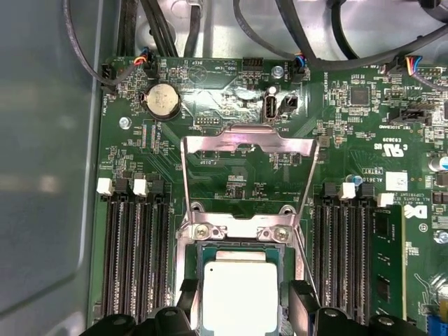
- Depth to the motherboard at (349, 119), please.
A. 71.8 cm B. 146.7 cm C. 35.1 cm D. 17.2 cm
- D.
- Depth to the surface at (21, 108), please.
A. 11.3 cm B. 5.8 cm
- A.
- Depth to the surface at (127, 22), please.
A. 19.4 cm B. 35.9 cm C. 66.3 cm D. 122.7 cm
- A.
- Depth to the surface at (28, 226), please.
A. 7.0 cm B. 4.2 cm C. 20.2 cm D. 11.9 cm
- D.
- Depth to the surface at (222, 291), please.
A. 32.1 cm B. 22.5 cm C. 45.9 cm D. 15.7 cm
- D.
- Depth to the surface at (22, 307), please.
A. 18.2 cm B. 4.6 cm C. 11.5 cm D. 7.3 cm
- C.
